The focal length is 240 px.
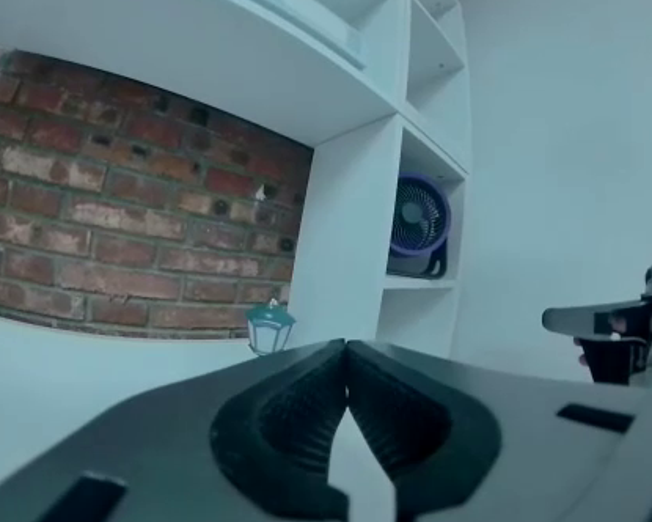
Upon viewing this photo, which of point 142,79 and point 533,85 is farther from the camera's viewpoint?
point 533,85

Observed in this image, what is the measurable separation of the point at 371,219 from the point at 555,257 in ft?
1.855

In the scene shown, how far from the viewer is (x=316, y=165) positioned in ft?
1.565

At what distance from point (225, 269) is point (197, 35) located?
43.8 centimetres

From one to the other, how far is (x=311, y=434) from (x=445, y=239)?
41.5 centimetres

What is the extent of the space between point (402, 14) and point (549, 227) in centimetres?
64.4

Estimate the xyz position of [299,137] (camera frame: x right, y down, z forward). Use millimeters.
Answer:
(-62, -265, 468)

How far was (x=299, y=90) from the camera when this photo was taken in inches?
11.76

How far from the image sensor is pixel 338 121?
1.225 ft

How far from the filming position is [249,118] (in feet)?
1.346

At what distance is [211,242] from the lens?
0.491 metres

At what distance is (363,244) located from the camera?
13.93 inches

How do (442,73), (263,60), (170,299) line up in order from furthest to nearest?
1. (442,73)
2. (170,299)
3. (263,60)

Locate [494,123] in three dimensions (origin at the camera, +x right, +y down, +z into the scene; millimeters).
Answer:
(562, -443, 593)

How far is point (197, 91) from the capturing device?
0.326 meters

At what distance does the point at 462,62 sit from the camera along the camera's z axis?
1.472 feet

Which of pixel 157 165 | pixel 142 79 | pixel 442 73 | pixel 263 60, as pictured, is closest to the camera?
pixel 263 60

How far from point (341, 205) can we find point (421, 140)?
0.596 feet

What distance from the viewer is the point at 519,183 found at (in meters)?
0.550

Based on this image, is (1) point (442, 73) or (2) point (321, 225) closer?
(2) point (321, 225)

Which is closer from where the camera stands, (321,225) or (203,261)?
(321,225)

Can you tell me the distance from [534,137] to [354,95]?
64.1cm

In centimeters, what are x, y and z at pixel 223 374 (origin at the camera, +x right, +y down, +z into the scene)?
(-3.5, 4.0, 7.8)
